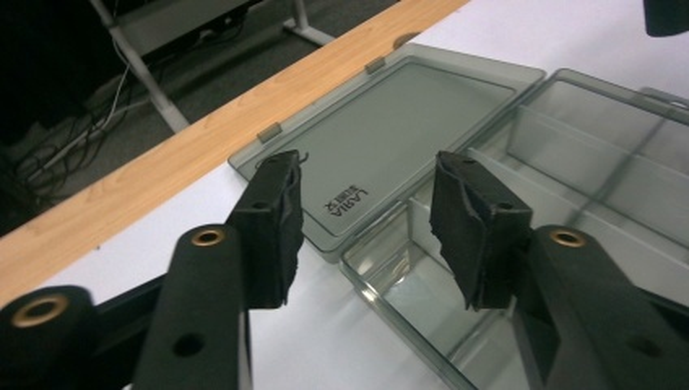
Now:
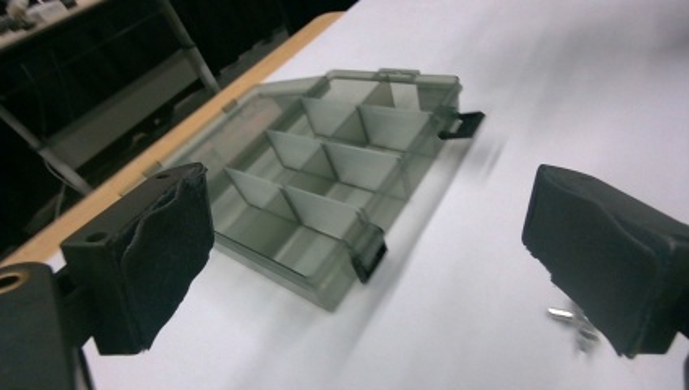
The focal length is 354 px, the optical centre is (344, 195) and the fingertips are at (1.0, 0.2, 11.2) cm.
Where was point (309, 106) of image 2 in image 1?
[525, 119]
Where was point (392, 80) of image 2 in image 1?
[674, 117]
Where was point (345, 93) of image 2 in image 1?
[580, 112]
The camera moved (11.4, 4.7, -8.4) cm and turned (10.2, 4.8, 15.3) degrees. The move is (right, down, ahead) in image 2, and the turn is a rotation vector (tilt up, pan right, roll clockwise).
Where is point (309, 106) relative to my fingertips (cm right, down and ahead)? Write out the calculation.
Same point in image 1: (525, 119)
Lens distortion: small
With the camera's turn undone = (525, 119) rotated by (-10.2, -4.8, -15.3) degrees = (468, 146)
Parallax in x = 468 - 309 = 159 px
Pixels from centre = 468 - 344 = 124 px
Depth = (focal length × move right - pixels from centre × move ahead) / parallax = (354 × 11.4 - 124 × (-8.4)) / 159 = (4035.6 - (-1041.6)) / 159 = 5077.2 / 159 = 31.9 cm
Right of the camera = (x - centre x) × depth / focal length = (309 - 344) × 31.9 / 354 = -3.2 cm
Down from the camera = (y - centre y) × depth / focal length = (106 - 195) × 31.9 / 354 = -8.0 cm
From the fingertips = (right, down, depth) - fingertips = (-3.2, -8.0, 31.9) - (1.0, 0.2, 11.2) = (-4.2, -8.2, 20.7) cm
Would closing now pinch that exact spot? no
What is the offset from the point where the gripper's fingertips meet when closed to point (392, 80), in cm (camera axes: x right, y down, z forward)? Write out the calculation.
Same point in image 1: (674, 117)
Lens distortion: small
With the camera's turn undone = (674, 117) rotated by (-10.2, -4.8, -15.3) degrees = (591, 112)
Parallax in x = 591 - 392 = 199 px
Pixels from centre = 591 - 344 = 247 px
Depth = (focal length × move right - pixels from centre × move ahead) / parallax = (354 × 11.4 - 247 × (-8.4)) / 199 = (4035.6 - (-2074.8)) / 199 = 6110.4 / 199 = 30.7 cm
Right of the camera = (x - centre x) × depth / focal length = (392 - 344) × 30.7 / 354 = 4.2 cm
Down from the camera = (y - centre y) × depth / focal length = (80 - 195) × 30.7 / 354 = -10.0 cm
From the fingertips = (right, down, depth) - fingertips = (4.2, -10.0, 30.7) - (1.0, 0.2, 11.2) = (3.2, -10.2, 19.5) cm
Would closing now pinch that exact spot? no
